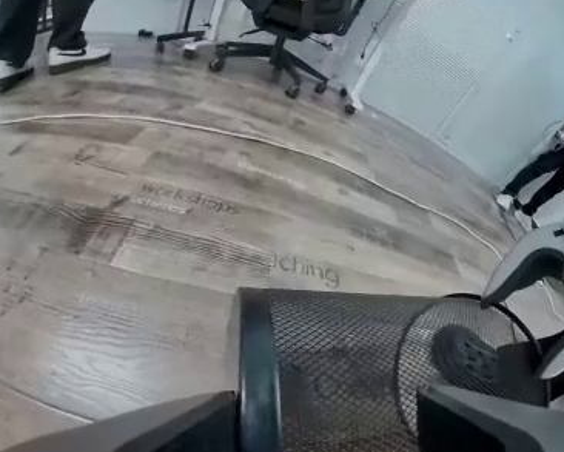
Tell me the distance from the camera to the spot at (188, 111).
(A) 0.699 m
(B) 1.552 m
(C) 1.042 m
A
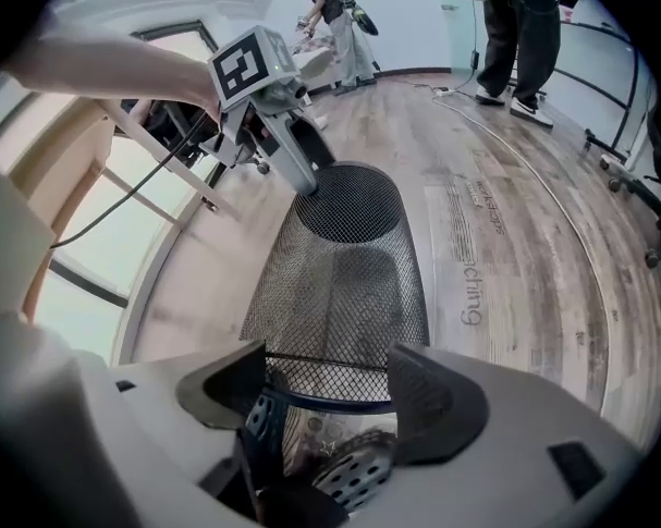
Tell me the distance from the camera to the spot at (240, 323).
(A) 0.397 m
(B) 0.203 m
A
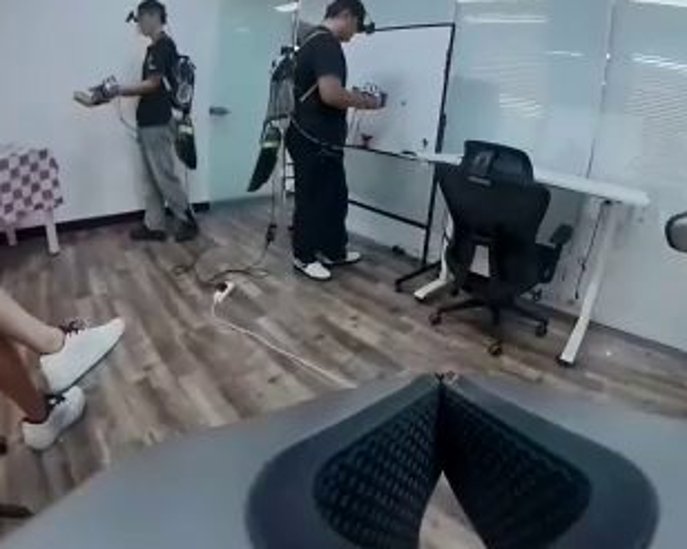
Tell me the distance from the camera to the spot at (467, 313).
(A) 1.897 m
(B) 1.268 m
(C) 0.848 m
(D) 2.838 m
A
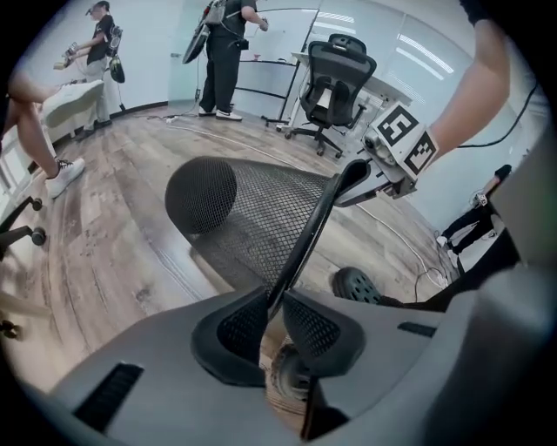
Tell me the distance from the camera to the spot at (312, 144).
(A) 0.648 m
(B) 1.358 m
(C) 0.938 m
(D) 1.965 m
B
